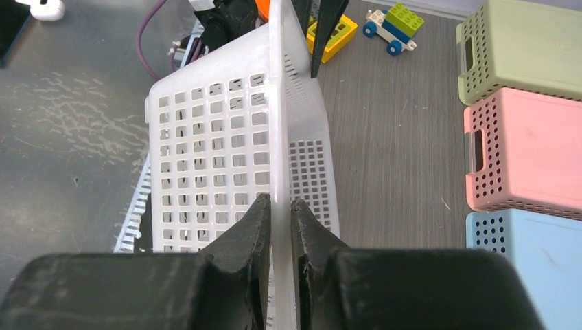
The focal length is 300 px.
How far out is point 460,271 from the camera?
3.3 centimetres

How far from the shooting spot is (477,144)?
52.4 cm

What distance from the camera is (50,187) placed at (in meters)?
0.461

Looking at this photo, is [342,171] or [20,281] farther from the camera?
[342,171]

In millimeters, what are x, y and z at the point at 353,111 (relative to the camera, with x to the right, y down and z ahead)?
(122, -107, 551)

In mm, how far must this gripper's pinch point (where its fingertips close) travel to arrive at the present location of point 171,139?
86

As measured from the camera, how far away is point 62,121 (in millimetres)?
498

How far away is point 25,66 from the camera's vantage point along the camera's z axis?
0.527m

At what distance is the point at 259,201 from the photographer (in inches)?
5.28

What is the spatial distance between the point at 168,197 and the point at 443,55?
63.4cm

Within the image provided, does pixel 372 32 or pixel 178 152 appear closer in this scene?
pixel 178 152

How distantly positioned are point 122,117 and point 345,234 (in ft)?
1.394

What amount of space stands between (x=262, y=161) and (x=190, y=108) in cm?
6.0

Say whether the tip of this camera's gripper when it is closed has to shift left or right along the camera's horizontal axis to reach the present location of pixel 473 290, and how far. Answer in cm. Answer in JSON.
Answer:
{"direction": "right", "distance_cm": 2.3}

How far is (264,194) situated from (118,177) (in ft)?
1.366

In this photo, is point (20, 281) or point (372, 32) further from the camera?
point (372, 32)

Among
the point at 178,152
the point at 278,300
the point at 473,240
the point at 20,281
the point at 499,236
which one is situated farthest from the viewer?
the point at 473,240

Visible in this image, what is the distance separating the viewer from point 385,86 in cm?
57.4

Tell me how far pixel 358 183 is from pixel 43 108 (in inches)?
21.83

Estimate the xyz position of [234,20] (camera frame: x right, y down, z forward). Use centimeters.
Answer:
(-7.8, -21.8, 43.6)

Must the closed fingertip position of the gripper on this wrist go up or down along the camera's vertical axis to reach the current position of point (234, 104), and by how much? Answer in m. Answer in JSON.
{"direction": "up", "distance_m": 0.055}

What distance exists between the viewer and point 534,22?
1.789 feet

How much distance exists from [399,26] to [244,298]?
0.619 metres

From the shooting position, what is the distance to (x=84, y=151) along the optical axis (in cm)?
48.4

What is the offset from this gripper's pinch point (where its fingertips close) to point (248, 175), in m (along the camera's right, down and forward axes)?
(-0.018, -0.014, 0.012)

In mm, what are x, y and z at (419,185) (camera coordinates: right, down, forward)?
(229, 30, 512)

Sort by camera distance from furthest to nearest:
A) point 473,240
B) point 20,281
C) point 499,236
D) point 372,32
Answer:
point 372,32 → point 473,240 → point 499,236 → point 20,281
